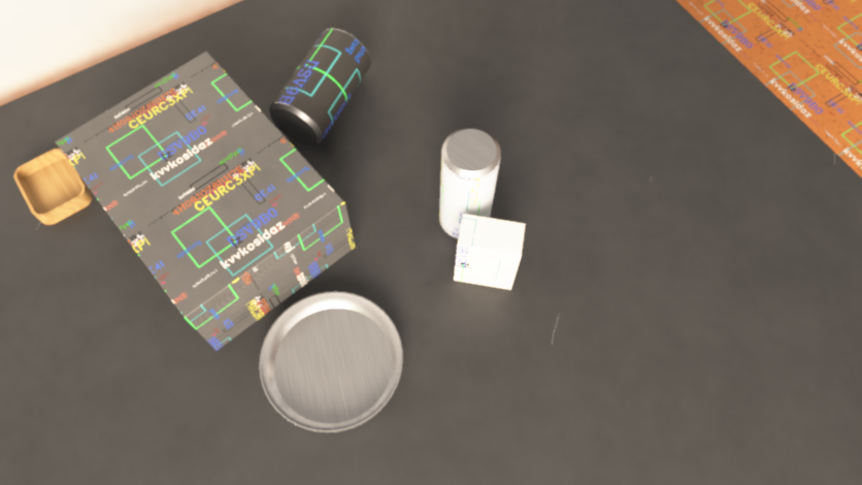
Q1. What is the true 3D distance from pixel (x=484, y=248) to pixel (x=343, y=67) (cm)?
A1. Approx. 27 centimetres

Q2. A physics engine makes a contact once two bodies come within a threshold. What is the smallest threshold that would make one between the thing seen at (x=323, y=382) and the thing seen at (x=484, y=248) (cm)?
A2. Approx. 8 centimetres

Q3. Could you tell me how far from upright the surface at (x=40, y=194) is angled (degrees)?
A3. Approx. 90 degrees

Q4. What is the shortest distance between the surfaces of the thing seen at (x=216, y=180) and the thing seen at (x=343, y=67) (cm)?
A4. Approx. 2 centimetres

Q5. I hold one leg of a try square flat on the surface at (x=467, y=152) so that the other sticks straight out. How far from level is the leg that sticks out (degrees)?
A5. Approx. 90 degrees

